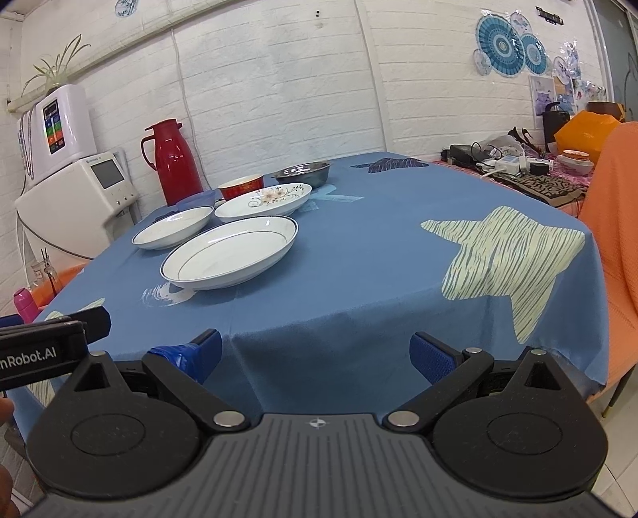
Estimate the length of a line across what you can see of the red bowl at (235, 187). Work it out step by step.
Real span ~ 9.7 cm
Edge pixels: (221, 193), (263, 178)
Apparent span = sqrt((263 - 221)**2 + (193 - 178)**2) = 45 px
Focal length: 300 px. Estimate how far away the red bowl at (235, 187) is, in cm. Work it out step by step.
Distance from the camera = focal length * real span / apparent span = 300 * 9.7 / 45 = 64.7 cm
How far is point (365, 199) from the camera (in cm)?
50.2
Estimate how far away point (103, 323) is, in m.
0.141
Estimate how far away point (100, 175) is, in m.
0.754
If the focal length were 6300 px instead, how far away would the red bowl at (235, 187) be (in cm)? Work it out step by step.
Distance from the camera = focal length * real span / apparent span = 6300 * 9.7 / 45 = 1358.0 cm
